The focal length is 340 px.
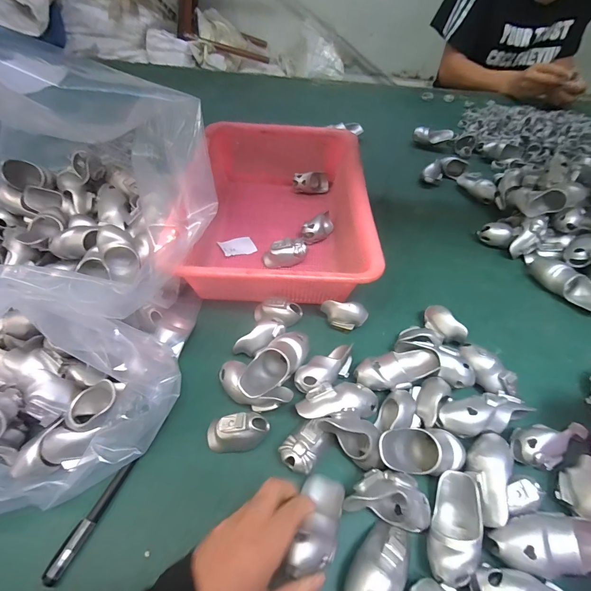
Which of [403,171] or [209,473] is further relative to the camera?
[403,171]

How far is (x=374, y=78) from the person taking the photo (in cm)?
163.9

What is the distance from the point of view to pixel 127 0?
1340mm

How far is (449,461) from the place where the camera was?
1.007 feet

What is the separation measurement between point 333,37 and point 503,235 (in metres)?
1.554

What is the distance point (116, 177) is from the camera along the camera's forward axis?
469 mm

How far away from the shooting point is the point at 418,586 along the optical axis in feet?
0.825

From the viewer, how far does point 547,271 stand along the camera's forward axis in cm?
47.2

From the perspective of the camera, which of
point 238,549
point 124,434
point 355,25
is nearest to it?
point 238,549

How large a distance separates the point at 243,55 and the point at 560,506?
1.799 meters

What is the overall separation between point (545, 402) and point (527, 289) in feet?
0.572

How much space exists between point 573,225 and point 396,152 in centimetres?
35.4

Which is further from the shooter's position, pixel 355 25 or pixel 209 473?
pixel 355 25

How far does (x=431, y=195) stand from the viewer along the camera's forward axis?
0.617 metres

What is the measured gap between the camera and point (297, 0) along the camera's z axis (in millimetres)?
1523

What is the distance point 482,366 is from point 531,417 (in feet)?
0.230

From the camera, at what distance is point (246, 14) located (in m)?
1.536

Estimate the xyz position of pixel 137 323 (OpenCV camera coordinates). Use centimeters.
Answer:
(-19.3, 3.4, 40.9)

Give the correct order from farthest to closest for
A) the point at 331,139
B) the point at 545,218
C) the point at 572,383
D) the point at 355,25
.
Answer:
the point at 355,25 → the point at 331,139 → the point at 545,218 → the point at 572,383

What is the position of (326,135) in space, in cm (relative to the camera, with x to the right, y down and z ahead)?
(5.4, -27.6, 58.0)

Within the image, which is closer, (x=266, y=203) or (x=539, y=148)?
(x=266, y=203)

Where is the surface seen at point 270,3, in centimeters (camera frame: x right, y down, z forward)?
(-11.5, -132.1, 151.6)

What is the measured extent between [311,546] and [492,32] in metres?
1.389
